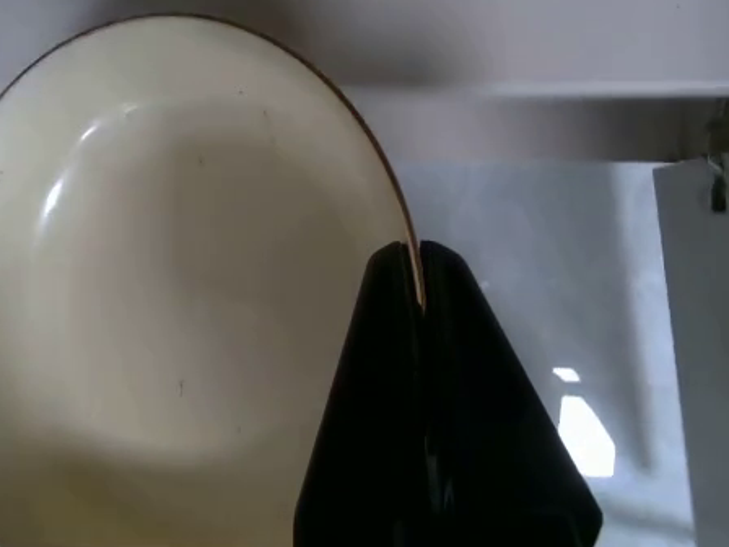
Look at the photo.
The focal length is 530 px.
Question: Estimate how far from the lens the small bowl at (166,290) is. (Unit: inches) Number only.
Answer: 6.7

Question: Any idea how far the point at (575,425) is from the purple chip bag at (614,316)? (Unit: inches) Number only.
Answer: Not in the image.

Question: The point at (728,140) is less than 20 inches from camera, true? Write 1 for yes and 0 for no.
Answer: 1

